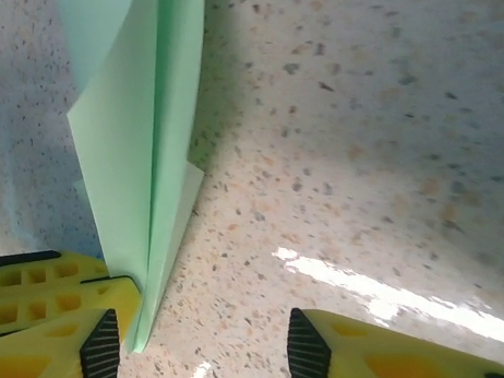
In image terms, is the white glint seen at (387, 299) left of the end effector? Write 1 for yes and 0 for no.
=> 0
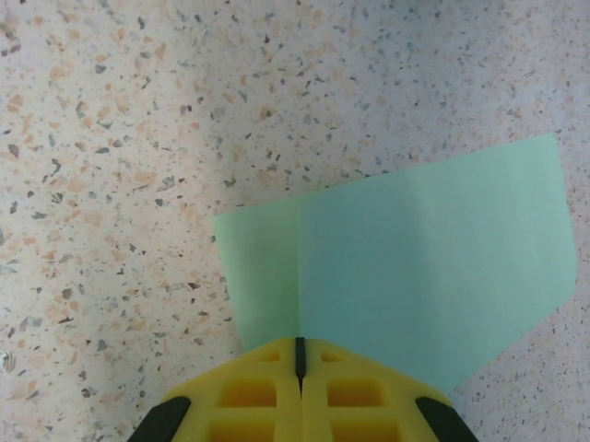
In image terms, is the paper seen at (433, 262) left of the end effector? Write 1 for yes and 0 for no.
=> 0
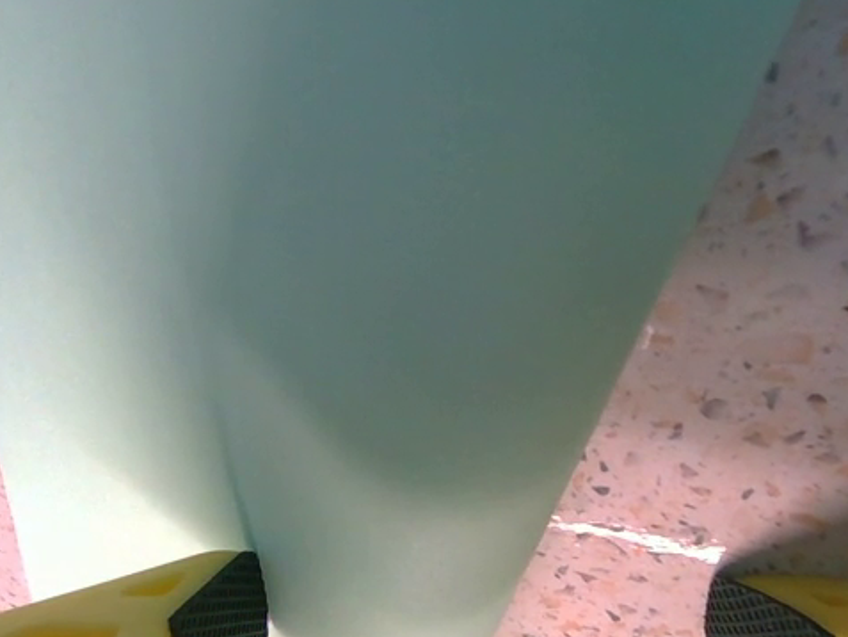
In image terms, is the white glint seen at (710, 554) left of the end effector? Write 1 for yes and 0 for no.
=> 0
